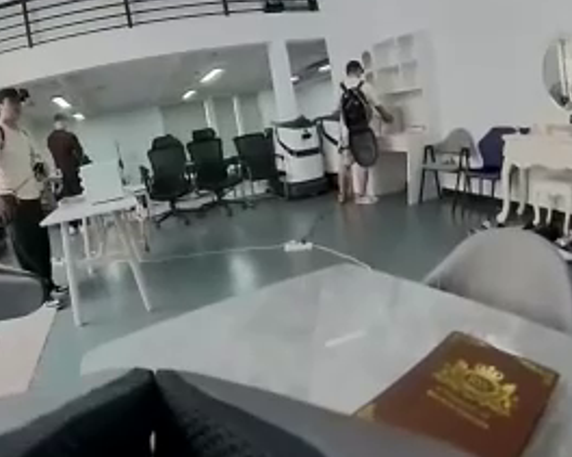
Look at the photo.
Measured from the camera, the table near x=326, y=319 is 60.3 cm away.
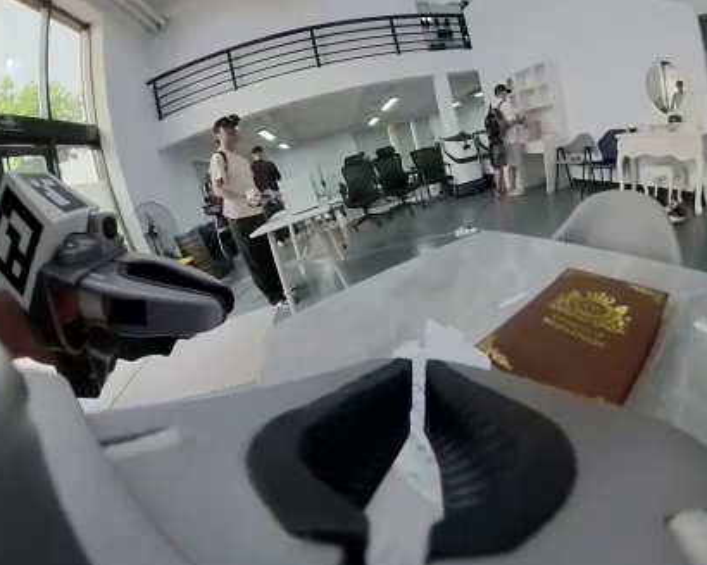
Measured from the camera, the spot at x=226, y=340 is 220.1 cm away.
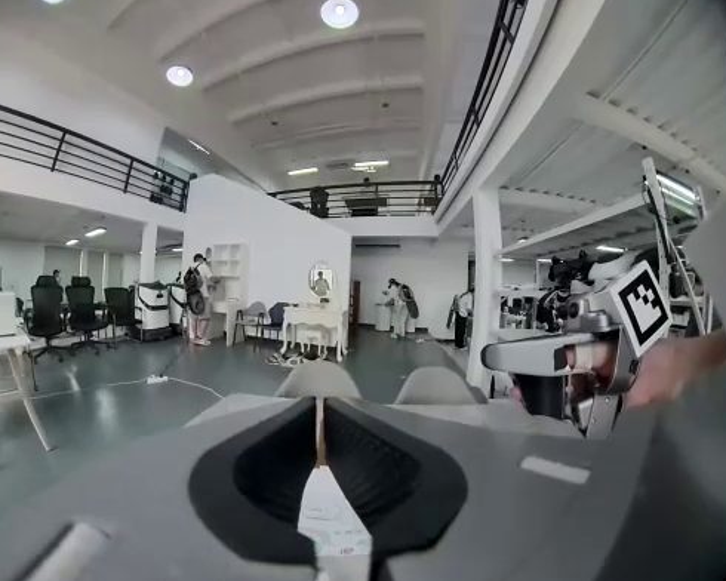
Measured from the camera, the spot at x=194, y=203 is 394.8 cm away.
